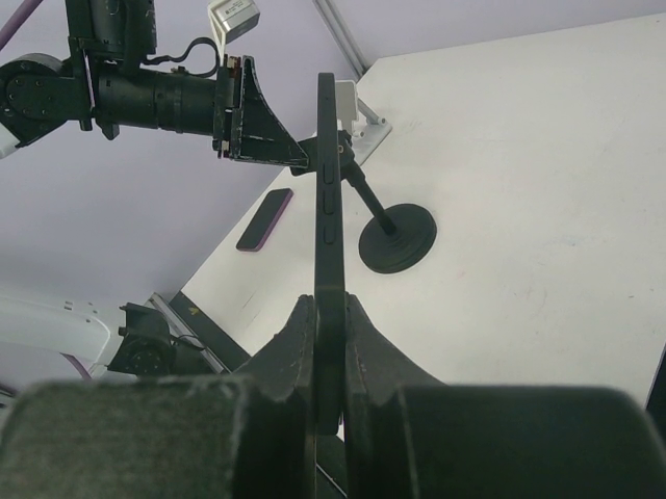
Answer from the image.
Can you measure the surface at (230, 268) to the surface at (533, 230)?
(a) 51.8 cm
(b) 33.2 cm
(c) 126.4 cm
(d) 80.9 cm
a
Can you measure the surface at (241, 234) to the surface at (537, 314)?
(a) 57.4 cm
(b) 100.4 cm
a
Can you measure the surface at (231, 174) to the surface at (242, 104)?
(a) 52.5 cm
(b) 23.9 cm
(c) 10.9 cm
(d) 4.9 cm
a
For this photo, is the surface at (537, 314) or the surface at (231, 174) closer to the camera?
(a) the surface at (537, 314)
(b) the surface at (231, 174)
a
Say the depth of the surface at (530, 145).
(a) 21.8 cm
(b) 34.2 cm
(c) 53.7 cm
c
